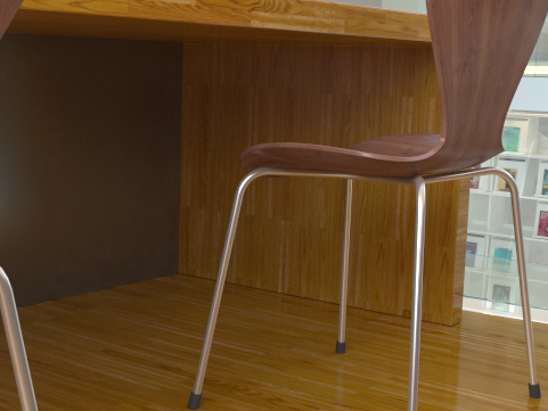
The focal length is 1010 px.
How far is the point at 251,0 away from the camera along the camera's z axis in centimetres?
140

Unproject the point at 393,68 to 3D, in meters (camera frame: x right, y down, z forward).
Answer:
(0.24, -0.28, 2.06)

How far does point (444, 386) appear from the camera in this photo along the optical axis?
5.40ft

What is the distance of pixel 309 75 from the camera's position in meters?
2.18

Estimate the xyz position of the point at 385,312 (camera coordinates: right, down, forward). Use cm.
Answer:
(23, 22, 212)

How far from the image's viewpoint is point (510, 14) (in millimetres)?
1382

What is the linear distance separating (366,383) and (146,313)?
578 mm

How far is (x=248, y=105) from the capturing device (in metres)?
2.29

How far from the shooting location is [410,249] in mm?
2077

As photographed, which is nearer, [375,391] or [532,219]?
[375,391]

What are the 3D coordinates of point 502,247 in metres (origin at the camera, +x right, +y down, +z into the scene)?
(0.47, 0.09, 2.10)

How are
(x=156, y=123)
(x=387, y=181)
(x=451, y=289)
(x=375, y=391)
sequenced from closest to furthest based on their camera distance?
(x=387, y=181) → (x=375, y=391) → (x=451, y=289) → (x=156, y=123)

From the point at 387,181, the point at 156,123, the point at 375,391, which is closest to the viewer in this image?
the point at 387,181

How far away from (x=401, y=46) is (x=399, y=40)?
264 mm

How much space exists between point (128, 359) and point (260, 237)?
0.65m

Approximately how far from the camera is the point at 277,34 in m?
1.66

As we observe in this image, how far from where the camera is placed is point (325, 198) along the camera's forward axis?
86.1 inches

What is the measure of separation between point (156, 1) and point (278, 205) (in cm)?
106

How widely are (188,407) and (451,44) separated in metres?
0.64

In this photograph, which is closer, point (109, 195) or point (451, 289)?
point (451, 289)

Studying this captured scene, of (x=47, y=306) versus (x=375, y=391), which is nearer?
(x=375, y=391)

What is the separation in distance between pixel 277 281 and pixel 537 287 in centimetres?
57

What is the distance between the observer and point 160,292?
225 cm
